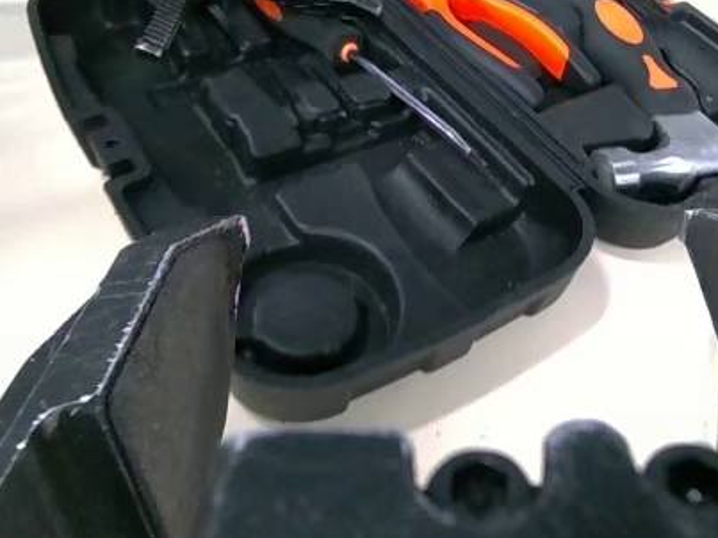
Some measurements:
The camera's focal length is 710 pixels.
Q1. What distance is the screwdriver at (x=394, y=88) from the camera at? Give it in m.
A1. 0.287

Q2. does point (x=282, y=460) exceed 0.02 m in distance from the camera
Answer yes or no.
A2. yes

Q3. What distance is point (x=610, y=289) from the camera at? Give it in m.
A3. 0.250

